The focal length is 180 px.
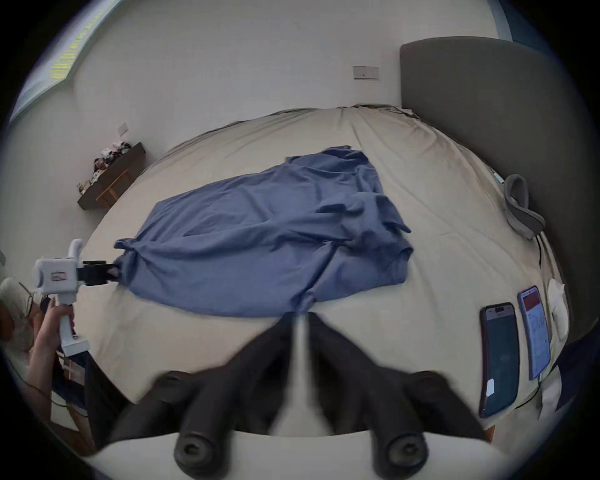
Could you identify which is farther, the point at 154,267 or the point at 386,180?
the point at 386,180

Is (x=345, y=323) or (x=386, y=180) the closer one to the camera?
(x=345, y=323)

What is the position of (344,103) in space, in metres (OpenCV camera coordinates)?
(0.306, -0.949, 0.969)

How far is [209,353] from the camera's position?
18.3 centimetres

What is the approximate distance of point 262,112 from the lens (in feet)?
3.42

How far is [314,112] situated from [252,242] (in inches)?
40.59

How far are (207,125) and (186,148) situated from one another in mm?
317

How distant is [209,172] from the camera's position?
1.744ft

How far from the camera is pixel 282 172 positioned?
39.0cm

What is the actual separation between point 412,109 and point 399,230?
1.06 meters

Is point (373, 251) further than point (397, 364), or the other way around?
point (373, 251)

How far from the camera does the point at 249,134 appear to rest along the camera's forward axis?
0.76m

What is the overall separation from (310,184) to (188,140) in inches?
57.60

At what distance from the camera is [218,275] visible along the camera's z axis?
0.26m

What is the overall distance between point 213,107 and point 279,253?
1379 millimetres

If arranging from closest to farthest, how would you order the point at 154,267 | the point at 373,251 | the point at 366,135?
the point at 373,251, the point at 154,267, the point at 366,135

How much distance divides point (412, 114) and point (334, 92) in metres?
0.53

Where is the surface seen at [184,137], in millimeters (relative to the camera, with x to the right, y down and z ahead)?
(-980, -878, 1136)

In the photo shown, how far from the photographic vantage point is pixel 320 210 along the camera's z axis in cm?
28.3

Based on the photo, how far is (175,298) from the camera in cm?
24.0

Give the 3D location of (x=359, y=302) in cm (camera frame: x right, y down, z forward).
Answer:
(7.3, 7.6, 20.3)

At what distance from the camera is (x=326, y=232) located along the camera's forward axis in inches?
10.19

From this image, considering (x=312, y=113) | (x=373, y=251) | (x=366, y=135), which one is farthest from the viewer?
(x=312, y=113)
